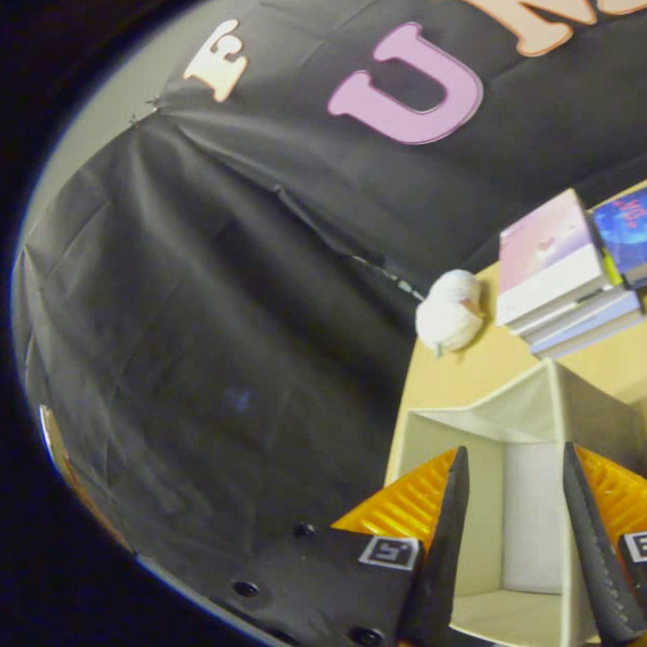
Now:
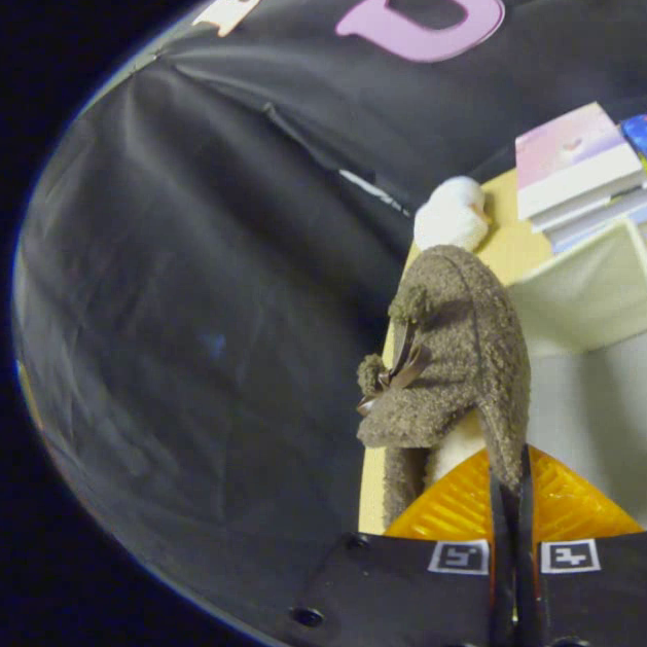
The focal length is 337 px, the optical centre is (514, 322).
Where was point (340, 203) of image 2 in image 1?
[354, 289]
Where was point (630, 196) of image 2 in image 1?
[593, 299]
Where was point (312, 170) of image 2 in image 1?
[325, 255]
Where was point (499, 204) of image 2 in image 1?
[492, 295]
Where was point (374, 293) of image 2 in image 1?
[390, 379]
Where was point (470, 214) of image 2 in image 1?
[464, 310]
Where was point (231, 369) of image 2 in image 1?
[260, 438]
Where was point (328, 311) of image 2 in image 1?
[348, 388]
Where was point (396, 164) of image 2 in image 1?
[401, 251]
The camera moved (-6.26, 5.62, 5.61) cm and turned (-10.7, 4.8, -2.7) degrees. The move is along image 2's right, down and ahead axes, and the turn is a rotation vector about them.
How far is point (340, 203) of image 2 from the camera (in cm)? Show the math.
In image 1: (354, 289)
Lens distortion: too large to triangulate
Depth ≈ 71.7 cm
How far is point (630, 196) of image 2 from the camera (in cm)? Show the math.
In image 1: (593, 299)
Lens distortion: too large to triangulate
Depth ≈ 32.5 cm
